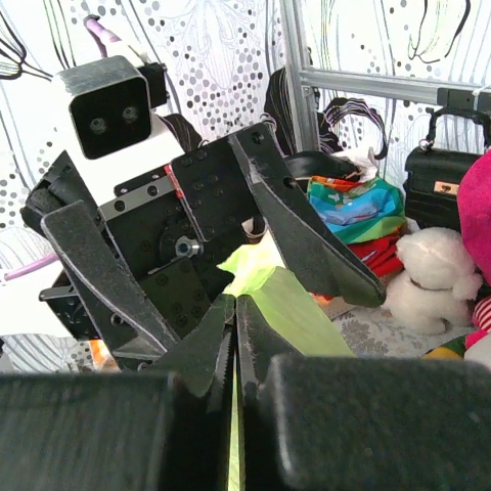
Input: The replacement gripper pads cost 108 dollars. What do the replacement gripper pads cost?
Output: The replacement gripper pads cost 108 dollars.
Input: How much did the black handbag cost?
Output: The photo can't show what the black handbag cost, so I can't tell.
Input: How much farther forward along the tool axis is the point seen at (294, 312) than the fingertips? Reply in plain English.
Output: 0.7 centimeters from the fingertips.
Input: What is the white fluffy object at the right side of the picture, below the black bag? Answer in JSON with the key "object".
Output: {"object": "stuffed animal"}
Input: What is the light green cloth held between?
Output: The light green cloth is between the dark gripper fingers at the bottom of the picture.
